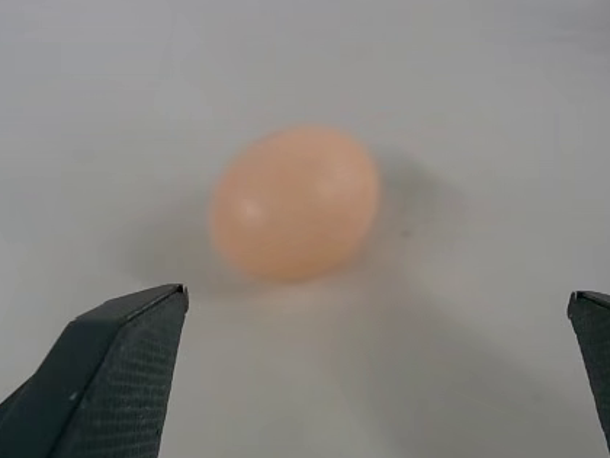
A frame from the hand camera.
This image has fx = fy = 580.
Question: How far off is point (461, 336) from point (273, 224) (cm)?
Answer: The distance is about 5 centimeters.

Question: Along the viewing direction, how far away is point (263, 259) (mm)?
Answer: The camera is 145 millimeters from point (263, 259).

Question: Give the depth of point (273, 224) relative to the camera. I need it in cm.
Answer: Approximately 14 centimeters.

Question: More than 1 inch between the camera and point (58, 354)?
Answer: Yes.

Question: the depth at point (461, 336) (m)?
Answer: 0.13 meters from the camera.

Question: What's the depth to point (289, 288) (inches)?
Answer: Around 6 inches.

